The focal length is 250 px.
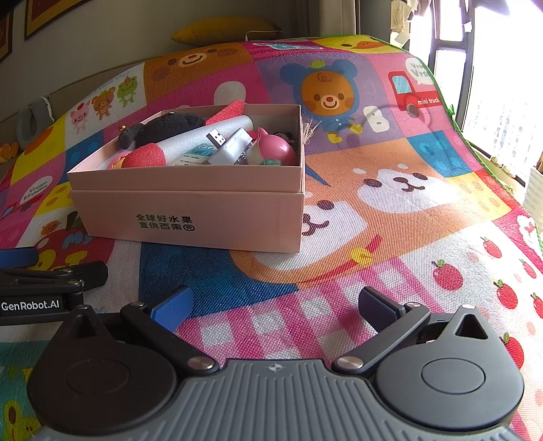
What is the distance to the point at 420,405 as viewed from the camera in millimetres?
38

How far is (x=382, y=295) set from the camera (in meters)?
0.113

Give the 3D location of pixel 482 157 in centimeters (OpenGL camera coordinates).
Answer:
(178.7, 61.3, -156.4)

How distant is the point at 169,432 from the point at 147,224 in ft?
0.576

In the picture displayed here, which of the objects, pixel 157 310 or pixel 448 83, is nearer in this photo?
pixel 157 310

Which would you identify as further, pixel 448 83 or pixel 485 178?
pixel 448 83

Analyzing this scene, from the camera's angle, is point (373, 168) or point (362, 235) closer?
point (362, 235)

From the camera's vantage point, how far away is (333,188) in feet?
0.876

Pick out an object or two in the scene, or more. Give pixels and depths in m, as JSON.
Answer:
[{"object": "play mat", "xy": [390, 271], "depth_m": 0.174}]

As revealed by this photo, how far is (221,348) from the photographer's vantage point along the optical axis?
130 millimetres

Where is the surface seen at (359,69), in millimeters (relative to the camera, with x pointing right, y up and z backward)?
(145, 271, -354)

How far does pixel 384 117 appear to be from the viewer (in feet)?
1.195

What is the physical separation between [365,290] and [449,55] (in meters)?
3.113

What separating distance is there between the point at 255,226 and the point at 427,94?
443mm

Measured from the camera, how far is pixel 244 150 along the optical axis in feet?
0.618

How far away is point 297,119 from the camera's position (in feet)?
0.996

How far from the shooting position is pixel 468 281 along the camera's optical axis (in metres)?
0.160

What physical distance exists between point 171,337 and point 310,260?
0.130 meters
